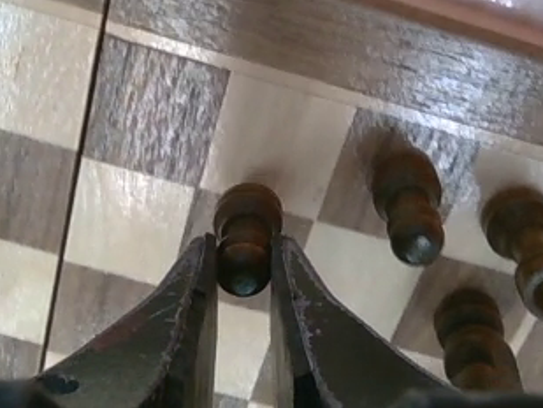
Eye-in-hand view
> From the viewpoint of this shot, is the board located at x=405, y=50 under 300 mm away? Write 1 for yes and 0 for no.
1
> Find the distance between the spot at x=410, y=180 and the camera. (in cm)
Somewhere near 15.2 cm.
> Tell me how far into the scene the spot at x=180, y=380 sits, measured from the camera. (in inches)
Around 3.0 in.
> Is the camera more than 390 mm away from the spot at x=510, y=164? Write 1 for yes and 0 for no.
0
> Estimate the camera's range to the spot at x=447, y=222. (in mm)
The spot at x=447, y=222 sits about 167 mm away.
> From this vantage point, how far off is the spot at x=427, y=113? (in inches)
Looks like 6.0 in.
